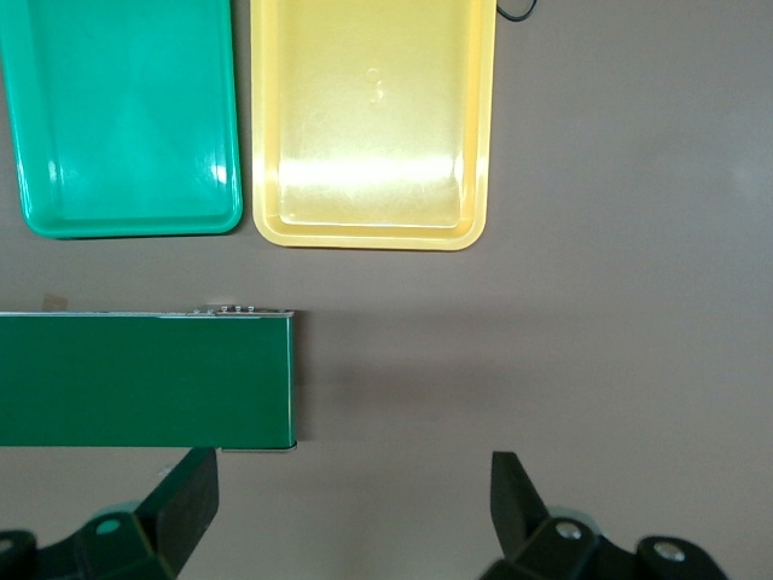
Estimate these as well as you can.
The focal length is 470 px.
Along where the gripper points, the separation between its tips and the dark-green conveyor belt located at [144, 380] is 343mm.
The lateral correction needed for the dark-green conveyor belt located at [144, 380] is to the left.
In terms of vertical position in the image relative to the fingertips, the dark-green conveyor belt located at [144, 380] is further up.
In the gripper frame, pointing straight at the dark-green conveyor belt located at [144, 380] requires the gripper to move down.
